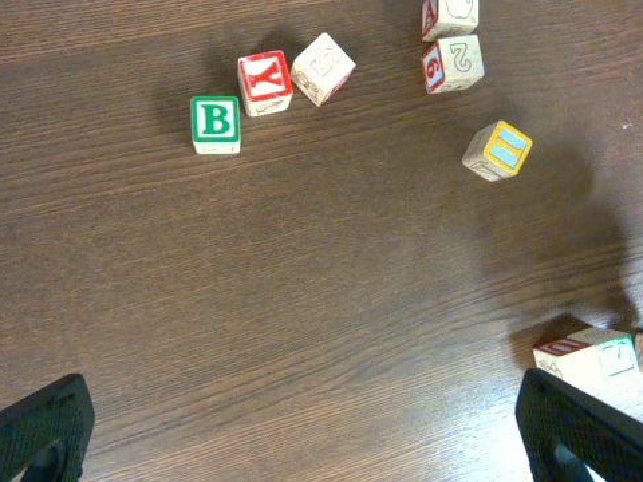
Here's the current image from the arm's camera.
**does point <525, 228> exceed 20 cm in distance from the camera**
yep

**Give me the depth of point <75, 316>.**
28.2 cm

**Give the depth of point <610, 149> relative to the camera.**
36.3 cm

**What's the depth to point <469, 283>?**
33.5 cm

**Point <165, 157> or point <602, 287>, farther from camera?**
point <602, 287>

